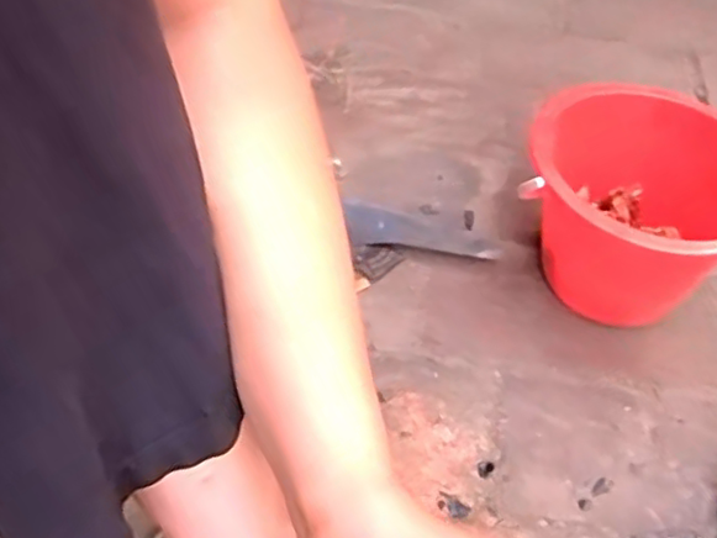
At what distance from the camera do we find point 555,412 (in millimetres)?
539

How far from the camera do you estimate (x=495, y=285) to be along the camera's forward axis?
615 millimetres

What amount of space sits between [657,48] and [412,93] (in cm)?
31.8

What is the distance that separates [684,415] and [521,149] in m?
0.308

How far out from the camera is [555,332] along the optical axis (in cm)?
58.9

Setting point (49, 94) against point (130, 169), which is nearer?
point (49, 94)

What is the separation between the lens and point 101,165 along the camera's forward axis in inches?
9.02

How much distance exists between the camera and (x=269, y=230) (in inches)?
11.55

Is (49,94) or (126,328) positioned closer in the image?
(49,94)

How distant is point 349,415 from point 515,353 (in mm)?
309

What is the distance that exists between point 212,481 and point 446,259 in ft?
1.125

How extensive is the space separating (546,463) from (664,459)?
8.4 centimetres

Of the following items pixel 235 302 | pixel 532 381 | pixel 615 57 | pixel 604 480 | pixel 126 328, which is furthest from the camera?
pixel 615 57

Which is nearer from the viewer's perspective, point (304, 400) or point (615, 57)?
point (304, 400)

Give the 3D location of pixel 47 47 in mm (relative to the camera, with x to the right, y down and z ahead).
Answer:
(-79, -57, 204)

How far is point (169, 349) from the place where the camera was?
28.2 centimetres

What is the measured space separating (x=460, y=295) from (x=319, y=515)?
0.344 metres

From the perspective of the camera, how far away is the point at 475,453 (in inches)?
20.58

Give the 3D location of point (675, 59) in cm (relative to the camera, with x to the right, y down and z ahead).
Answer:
(36.6, -24.2, 84.0)

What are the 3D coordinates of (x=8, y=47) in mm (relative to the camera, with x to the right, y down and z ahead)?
(-85, -54, 196)

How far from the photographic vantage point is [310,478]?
284 mm

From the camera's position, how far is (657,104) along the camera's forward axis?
0.589 metres

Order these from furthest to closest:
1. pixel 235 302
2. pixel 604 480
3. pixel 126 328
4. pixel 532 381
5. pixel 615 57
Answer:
pixel 615 57
pixel 532 381
pixel 604 480
pixel 235 302
pixel 126 328
